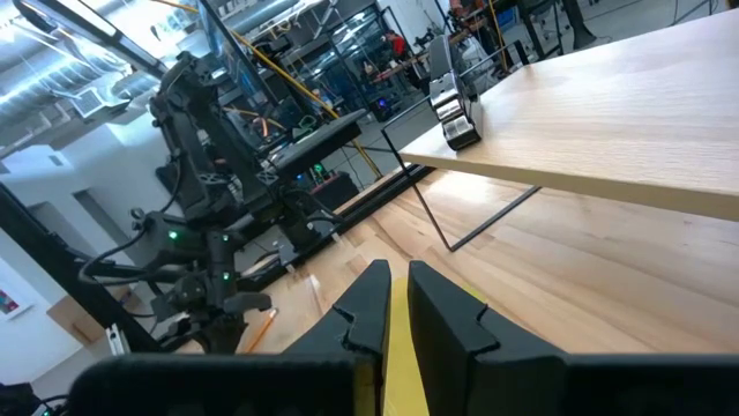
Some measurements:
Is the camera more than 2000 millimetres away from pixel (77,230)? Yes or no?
Yes
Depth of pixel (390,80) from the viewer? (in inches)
185.8 inches
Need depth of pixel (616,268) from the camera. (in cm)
31.6 centimetres
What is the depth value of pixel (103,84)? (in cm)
429.8 centimetres
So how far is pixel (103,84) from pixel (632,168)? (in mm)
5403 millimetres
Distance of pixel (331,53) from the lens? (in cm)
454.9 centimetres
